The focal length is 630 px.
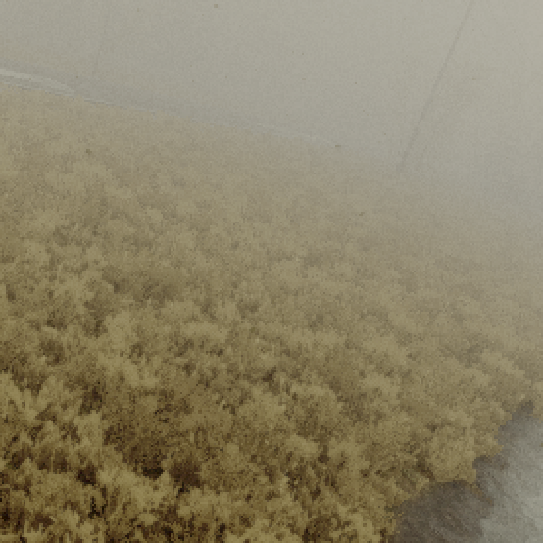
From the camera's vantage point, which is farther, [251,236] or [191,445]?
[251,236]

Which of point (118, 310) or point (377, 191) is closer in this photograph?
point (118, 310)

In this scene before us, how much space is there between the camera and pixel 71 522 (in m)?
4.36

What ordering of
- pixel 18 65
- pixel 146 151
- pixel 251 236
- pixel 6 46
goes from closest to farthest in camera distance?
pixel 251 236 → pixel 146 151 → pixel 18 65 → pixel 6 46

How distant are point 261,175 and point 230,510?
684 inches

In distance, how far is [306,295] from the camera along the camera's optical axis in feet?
39.1

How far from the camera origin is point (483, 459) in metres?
9.00

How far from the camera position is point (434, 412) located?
9024 mm

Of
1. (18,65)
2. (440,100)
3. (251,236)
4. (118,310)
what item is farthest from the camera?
(440,100)

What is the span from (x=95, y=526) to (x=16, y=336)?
105 inches

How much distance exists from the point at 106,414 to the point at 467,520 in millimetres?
4105

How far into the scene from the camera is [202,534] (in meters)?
5.12

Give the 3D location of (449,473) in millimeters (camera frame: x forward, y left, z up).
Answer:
(7878, -1951, -2267)

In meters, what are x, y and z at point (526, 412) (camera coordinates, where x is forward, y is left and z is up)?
(11.27, -3.99, -2.22)

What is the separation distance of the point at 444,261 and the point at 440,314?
4714 mm

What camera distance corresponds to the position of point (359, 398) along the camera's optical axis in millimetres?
8591

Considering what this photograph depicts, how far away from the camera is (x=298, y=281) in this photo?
1131cm

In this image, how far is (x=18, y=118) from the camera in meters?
15.7

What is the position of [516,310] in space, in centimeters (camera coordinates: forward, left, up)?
(1563, -542, -80)

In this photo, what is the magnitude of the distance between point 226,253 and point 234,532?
24.3 ft

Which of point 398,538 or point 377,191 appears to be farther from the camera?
point 377,191

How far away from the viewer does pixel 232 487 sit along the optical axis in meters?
5.56

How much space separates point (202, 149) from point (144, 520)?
18715 mm
